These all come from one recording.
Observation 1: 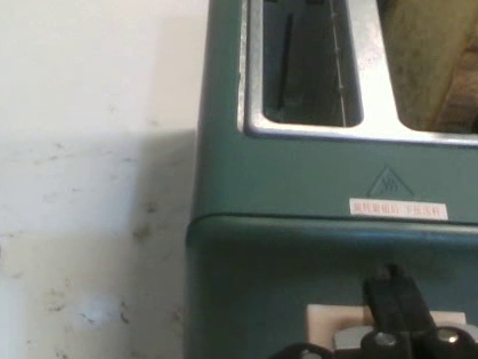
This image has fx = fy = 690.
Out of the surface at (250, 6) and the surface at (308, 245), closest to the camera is the surface at (308, 245).
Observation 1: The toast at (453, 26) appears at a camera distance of 254 mm.
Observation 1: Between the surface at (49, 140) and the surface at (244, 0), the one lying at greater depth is the surface at (49, 140).
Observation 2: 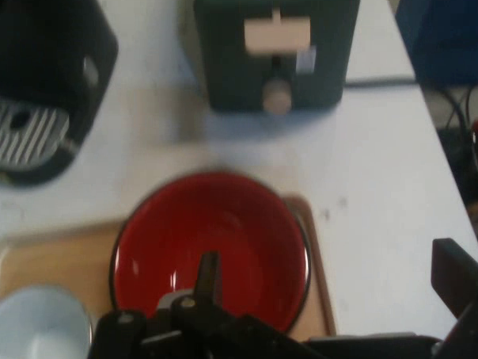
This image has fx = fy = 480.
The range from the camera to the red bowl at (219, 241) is 425 mm.
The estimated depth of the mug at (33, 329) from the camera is 396 mm.
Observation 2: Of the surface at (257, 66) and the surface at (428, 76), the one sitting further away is the surface at (428, 76).
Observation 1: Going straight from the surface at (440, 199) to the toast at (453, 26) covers 75 mm.
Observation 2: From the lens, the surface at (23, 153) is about 460 mm away.
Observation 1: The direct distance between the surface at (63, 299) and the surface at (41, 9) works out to 266 mm.
